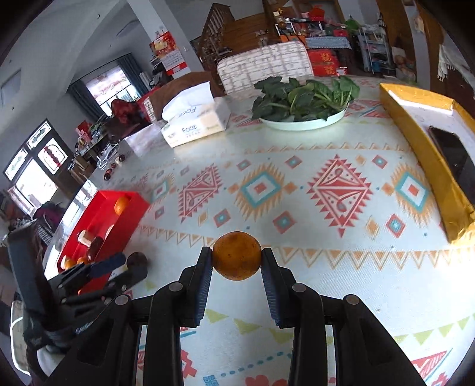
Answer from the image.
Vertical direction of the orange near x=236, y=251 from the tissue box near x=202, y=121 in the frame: down
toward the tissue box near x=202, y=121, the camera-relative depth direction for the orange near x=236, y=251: farther
